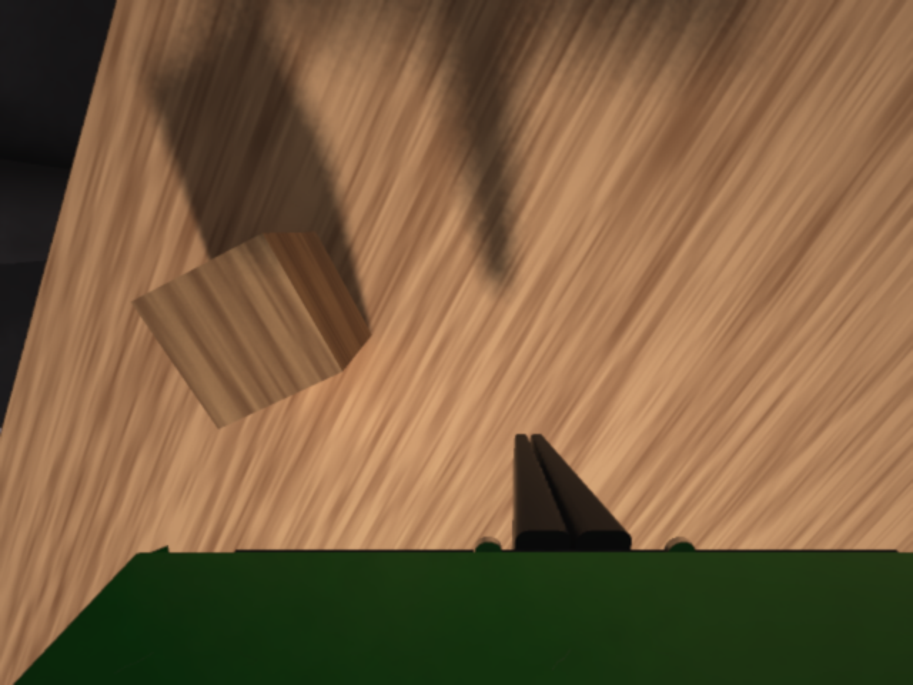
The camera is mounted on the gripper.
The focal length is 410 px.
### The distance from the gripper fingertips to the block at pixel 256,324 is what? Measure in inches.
3.3 in

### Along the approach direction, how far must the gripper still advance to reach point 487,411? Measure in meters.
0.032 m

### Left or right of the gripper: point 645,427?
Right

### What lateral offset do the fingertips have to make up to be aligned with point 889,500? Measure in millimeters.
152 mm right

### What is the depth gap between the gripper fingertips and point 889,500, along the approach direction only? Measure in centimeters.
2.8 cm

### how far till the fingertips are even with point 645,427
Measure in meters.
0.031 m

